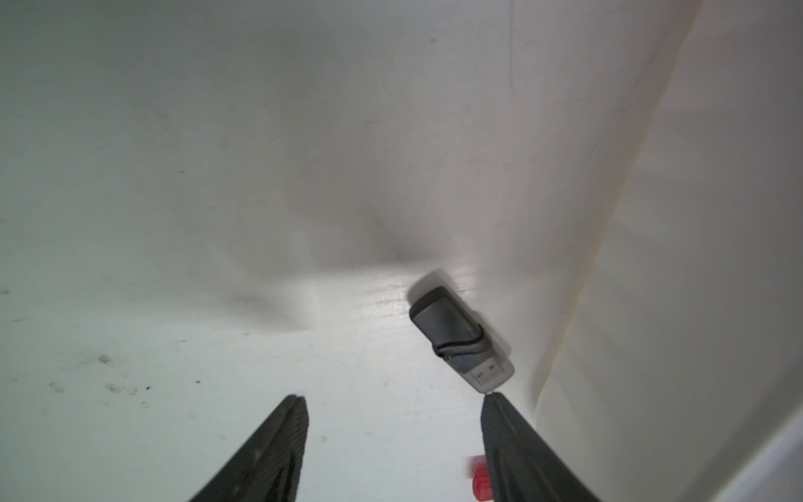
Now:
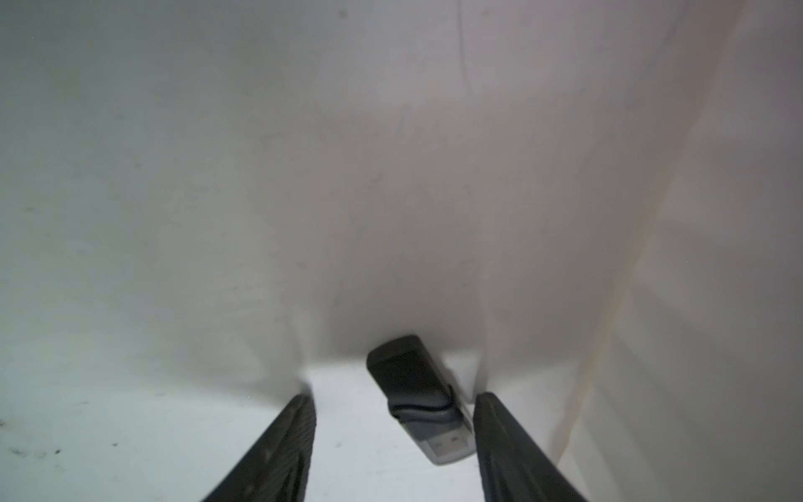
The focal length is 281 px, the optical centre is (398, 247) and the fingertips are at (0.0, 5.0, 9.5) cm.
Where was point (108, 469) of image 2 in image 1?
[187, 407]
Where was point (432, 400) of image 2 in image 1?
[466, 335]
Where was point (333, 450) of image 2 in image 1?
[381, 389]
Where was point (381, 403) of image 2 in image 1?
[425, 344]
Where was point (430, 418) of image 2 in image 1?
[468, 350]
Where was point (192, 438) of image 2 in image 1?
[263, 376]
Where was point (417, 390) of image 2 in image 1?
[453, 330]
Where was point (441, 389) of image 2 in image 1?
[471, 326]
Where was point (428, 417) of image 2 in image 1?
[466, 350]
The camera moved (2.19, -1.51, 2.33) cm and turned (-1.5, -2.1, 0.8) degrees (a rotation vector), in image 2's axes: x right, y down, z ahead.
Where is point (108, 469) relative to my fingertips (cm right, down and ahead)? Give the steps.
In image 1: (187, 407)
Lens distortion: small
With the camera's turn undone = (187, 407) rotated by (1.5, 2.1, -0.8) degrees = (208, 396)
Parallax in x = 208 - 108 = 100 px
Pixels from centre = 208 - 398 = -190 px
Depth = (focal length * move right - pixels from centre * move ahead) / parallax = (281 * 2.19 - (-190) * 2.33) / 100 = (615.39 - (-442.7)) / 100 = 1058.09 / 100 = 10.6 cm
Right of the camera ≈ -11.0 cm
Down from the camera ≈ 7.9 cm
From the fingertips = (right, down, depth) - fingertips = (-11.0, 7.9, 10.6) - (0.0, 5.0, 9.5) = (-11.0, 2.9, 1.1) cm
Between the fingers? no
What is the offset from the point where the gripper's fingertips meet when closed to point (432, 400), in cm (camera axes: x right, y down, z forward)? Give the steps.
In image 1: (466, 335)
Lens distortion: small
With the camera's turn undone = (466, 335) rotated by (1.5, 2.1, -0.8) degrees = (478, 327)
Parallax in y = 327 - 400 = -73 px
Pixels from centre = 327 - 247 = 80 px
Depth = (focal length * move down - pixels from centre * move ahead) / parallax = (281 * (-1.51) - 80 * 2.33) / (-73) = (-424.31 - 186.4) / (-73) = -610.71 / (-73) = 8.4 cm
Right of the camera ≈ 1.0 cm
Down from the camera ≈ 4.2 cm
From the fingertips = (right, down, depth) - fingertips = (1.0, 4.2, 8.4) - (0.0, 5.0, 9.5) = (1.0, -0.8, -1.1) cm
Between the fingers? maybe
